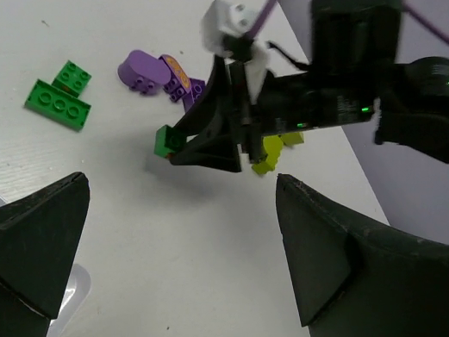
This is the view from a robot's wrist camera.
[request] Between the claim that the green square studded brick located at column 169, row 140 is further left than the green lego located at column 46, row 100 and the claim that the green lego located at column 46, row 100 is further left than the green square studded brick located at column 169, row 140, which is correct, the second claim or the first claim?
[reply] the second claim
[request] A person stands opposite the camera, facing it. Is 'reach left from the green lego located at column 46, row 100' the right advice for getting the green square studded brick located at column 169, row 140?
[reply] yes
